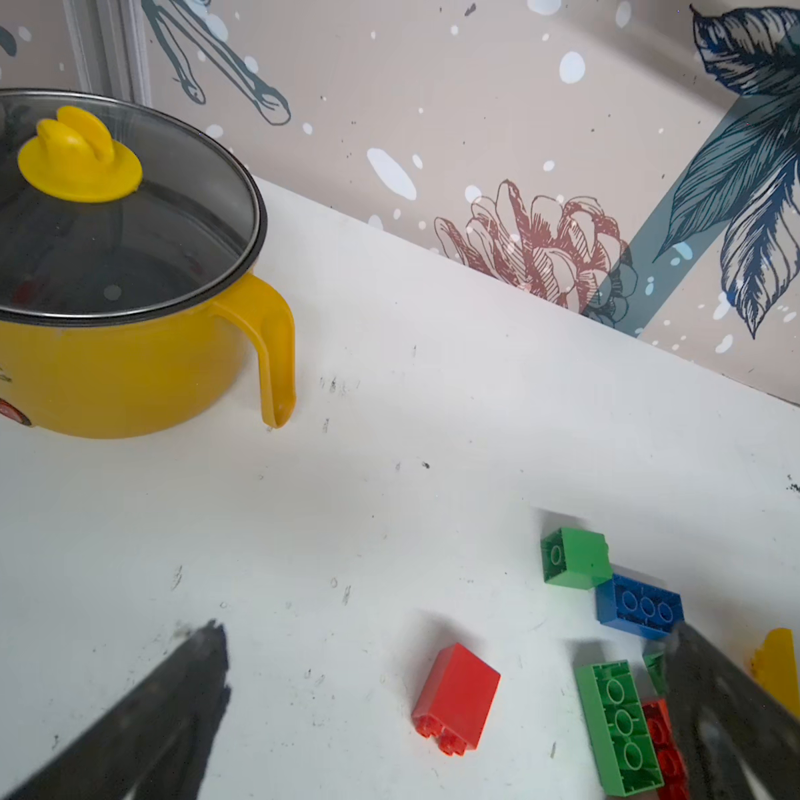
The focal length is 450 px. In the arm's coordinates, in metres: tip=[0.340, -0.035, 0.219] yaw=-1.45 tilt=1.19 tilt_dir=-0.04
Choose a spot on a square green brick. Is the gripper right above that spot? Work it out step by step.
Square green brick: at (575, 551)
Where the gripper would land: (301, 731)
Error right in the image ≈ 0.172 m
Error up in the image ≈ 0.103 m
Image right, in the arm's axes = (cos(yaw), sin(yaw)) = (cos(-1.45), sin(-1.45)) = (0.121, -0.993)
Image up, in the arm's axes = (-sin(yaw), cos(yaw)) = (0.993, 0.121)
Move = error right × image right + error up × image up = 0.172 × (0.121, -0.993) + 0.103 × (0.993, 0.121) = (0.123, -0.158) m
Target = tip + move = (0.340, -0.035) + (0.123, -0.158) = (0.463, -0.193) m
Length of the move = √(0.123² + (-0.158)²) = 0.200 m
Lined up (within 0.02 m)? 0.200 ≥ 0.02, so no
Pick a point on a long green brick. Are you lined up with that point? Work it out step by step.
Long green brick: at (629, 771)
Where the gripper would land: (301, 731)
Error right in the image ≈ 0.200 m
Error up in the image ≈ -0.015 m
Image right, in the arm's axes = (cos(yaw), sin(yaw)) = (cos(-1.45), sin(-1.45)) = (0.121, -0.993)
Image up, in the arm's axes = (-sin(yaw), cos(yaw)) = (0.993, 0.121)
Move = error right × image right + error up × image up = 0.200 × (0.121, -0.993) + (-0.015) × (0.993, 0.121) = (0.009, -0.200) m
Target = tip + move = (0.340, -0.035) + (0.009, -0.200) = (0.349, -0.235) m
Length of the move = √(0.009² + (-0.200)²) = 0.200 m
Lined up (within 0.02 m)? 0.200 ≥ 0.02, so no
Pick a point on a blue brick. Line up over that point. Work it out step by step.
Blue brick: at (642, 609)
Where the gripper would land: (301, 731)
Error right in the image ≈ 0.232 m
Error up in the image ≈ 0.074 m
Image right, in the arm's axes = (cos(yaw), sin(yaw)) = (cos(-1.45), sin(-1.45)) = (0.121, -0.993)
Image up, in the arm's axes = (-sin(yaw), cos(yaw)) = (0.993, 0.121)
Move = error right × image right + error up × image up = 0.232 × (0.121, -0.993) + 0.074 × (0.993, 0.121) = (0.102, -0.221) m
Target = tip + move = (0.340, -0.035) + (0.102, -0.221) = (0.442, -0.256) m
Length of the move = √(0.102² + (-0.221)²) = 0.243 m
Already lined up (within 0.02 m)? 0.243 ≥ 0.02, so no
